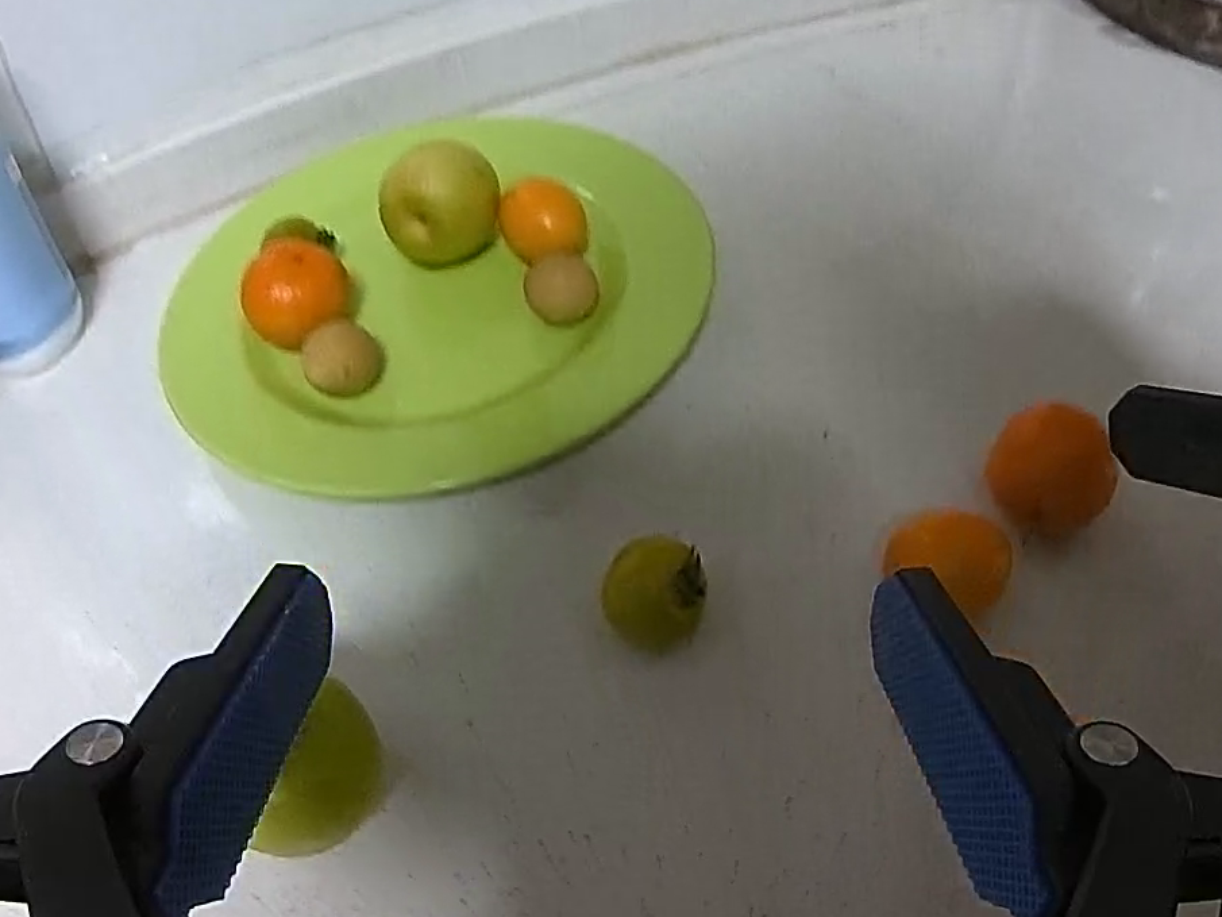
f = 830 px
1. With pixel rows counted downward from the top edge, which has the smaller row number, the green round fruit at (x=328, y=783) or the green apple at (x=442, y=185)?
the green apple
2. Suppose a lens blur is added that grows stronger with distance from the camera. Which of the green apple or the green round fruit at (x=328, y=783) would be more blurred?
the green apple
3. Suppose the green apple and the green round fruit at (x=328, y=783) were aligned directly in front of the lens, one behind the other. Which would be hidden, the green round fruit at (x=328, y=783) or the green apple?
the green apple
4. Working up from the photo's lower edge, would the green round fruit at (x=328, y=783) be met later than the green apple?
no
